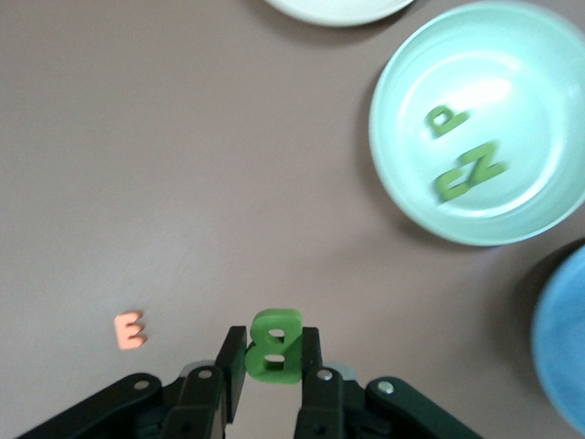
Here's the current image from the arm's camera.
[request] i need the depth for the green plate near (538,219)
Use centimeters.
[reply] 30.0 cm
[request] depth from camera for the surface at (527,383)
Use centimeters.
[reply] 32.4 cm
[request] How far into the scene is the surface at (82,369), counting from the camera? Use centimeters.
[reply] 33.2 cm
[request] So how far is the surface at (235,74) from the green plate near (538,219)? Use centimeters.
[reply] 29.4 cm
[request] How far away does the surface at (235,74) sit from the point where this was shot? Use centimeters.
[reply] 31.9 cm
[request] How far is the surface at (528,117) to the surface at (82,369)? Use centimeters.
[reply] 46.9 cm
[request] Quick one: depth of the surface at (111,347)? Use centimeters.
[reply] 33.0 cm
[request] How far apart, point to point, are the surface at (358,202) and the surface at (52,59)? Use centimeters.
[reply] 30.8 cm
